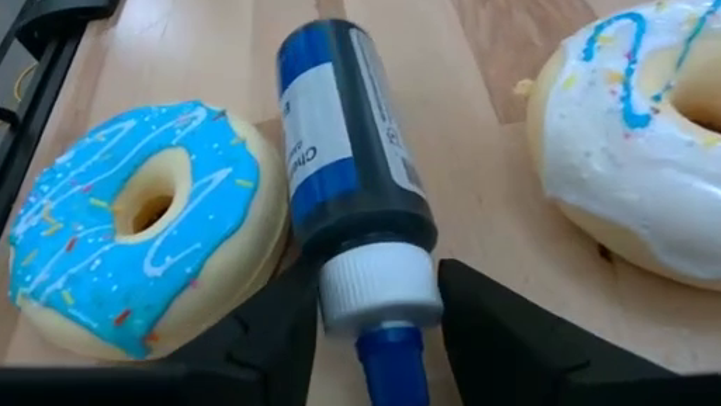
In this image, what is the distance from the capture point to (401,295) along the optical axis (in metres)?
0.09

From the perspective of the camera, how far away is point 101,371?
35mm

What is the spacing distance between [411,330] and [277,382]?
32 mm

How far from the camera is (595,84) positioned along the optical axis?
0.11 m

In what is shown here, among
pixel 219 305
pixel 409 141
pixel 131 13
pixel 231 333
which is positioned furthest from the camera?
pixel 131 13

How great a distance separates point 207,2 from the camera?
230mm

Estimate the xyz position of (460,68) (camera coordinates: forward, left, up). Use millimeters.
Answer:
(166, -36, 49)

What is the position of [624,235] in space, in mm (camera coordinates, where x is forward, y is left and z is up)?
(103, -58, -7)

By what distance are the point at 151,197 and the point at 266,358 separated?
0.299 ft

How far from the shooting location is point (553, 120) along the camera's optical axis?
113mm

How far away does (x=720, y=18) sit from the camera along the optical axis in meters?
0.12

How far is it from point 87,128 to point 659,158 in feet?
0.67

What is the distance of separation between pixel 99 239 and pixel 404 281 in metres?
0.08

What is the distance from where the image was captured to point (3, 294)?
14.9 cm

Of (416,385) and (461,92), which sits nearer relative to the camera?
(416,385)

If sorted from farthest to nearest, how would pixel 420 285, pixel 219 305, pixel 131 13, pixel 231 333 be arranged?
pixel 131 13 → pixel 219 305 → pixel 420 285 → pixel 231 333

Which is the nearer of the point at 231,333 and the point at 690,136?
the point at 231,333

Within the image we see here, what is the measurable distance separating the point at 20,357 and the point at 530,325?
0.15 meters

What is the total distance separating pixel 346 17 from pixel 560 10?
8.5cm

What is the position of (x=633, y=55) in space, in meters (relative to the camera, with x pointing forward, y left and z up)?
(0.115, -0.067, 0.036)

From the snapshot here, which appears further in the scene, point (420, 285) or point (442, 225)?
point (442, 225)

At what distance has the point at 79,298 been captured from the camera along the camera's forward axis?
108 millimetres

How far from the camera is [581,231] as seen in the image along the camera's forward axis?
12.3 cm
